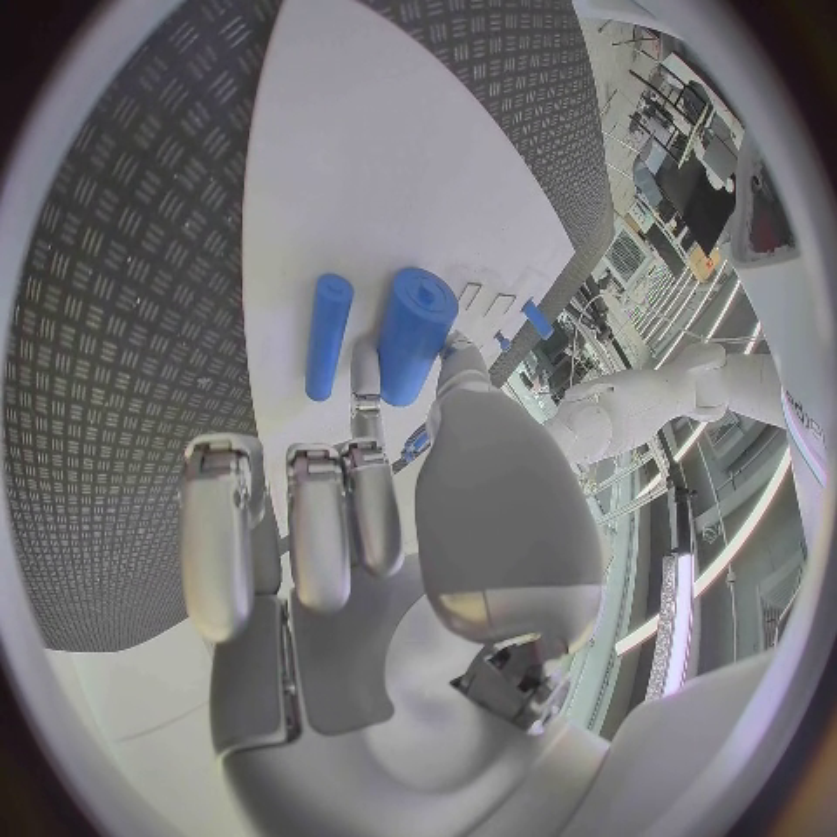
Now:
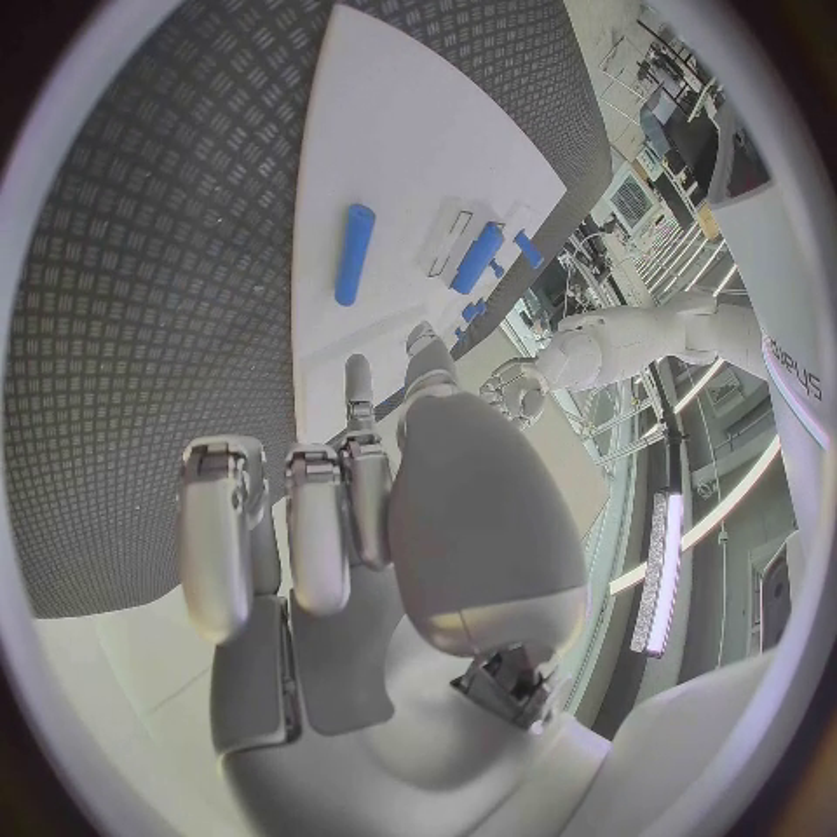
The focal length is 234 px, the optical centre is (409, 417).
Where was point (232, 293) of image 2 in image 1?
[170, 388]
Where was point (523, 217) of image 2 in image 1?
[533, 284]
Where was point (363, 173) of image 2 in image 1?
[337, 231]
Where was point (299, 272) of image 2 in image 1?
[255, 363]
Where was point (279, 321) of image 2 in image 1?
[238, 415]
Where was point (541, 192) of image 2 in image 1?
[551, 255]
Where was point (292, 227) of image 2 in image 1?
[239, 306]
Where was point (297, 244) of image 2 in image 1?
[248, 329]
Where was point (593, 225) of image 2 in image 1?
[594, 286]
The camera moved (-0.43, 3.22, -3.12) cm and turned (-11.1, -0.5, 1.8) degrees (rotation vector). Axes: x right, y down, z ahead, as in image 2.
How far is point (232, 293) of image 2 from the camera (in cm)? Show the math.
Match in image 1: (170, 388)
Lens distortion: too large to triangulate
Estimated depth ≈ 9.3 cm
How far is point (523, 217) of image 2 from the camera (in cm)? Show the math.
Match in image 1: (533, 284)
Lens distortion: too large to triangulate
Estimated depth ≈ 23.2 cm
